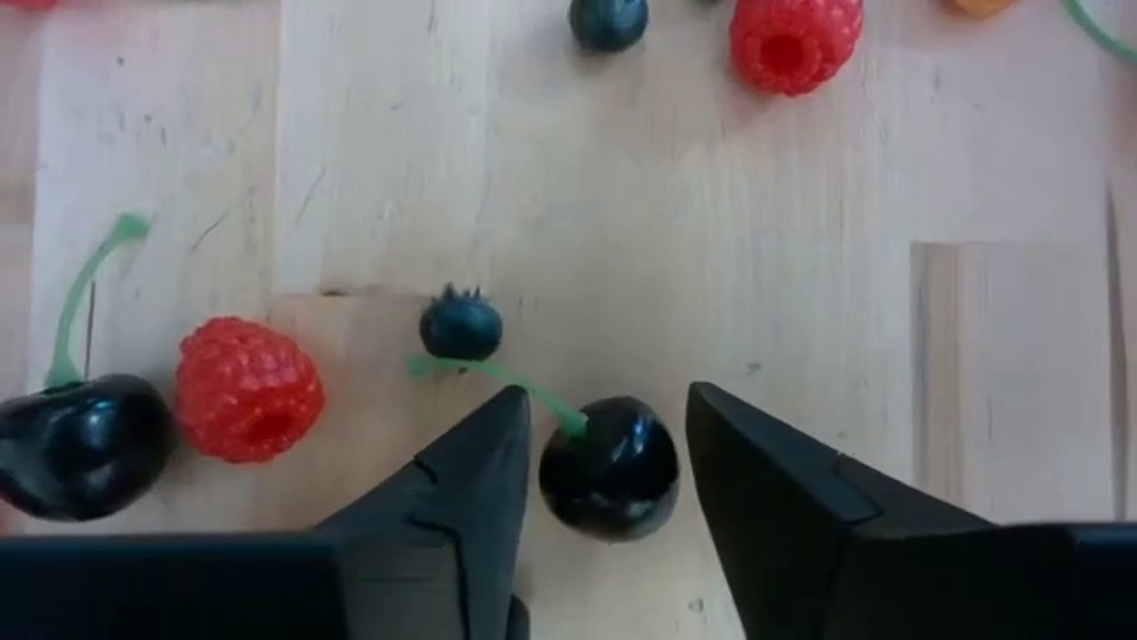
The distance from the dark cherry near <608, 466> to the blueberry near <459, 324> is 4 cm.
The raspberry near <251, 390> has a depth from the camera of 10 cm.
